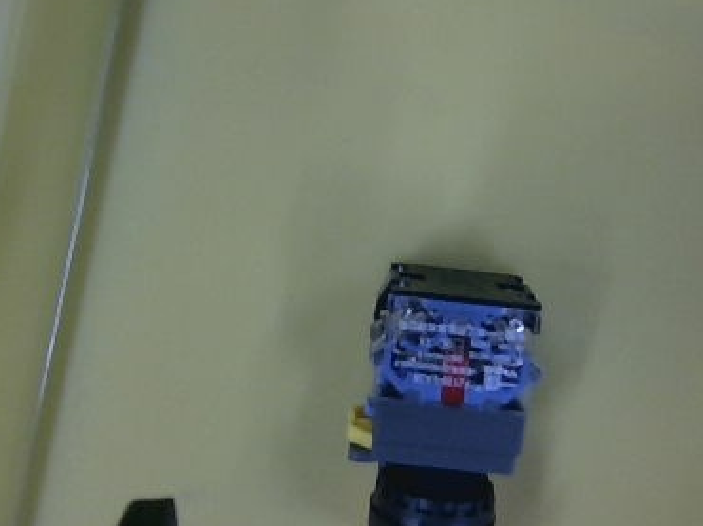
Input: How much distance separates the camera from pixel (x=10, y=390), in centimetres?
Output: 21.6 centimetres
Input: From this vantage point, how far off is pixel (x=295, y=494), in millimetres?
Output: 233 millimetres
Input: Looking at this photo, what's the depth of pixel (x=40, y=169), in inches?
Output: 7.8 inches
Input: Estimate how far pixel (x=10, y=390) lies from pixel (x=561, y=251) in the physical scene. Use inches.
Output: 5.4 inches
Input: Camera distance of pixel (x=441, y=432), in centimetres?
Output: 19.1 centimetres
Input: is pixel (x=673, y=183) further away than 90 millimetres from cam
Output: yes
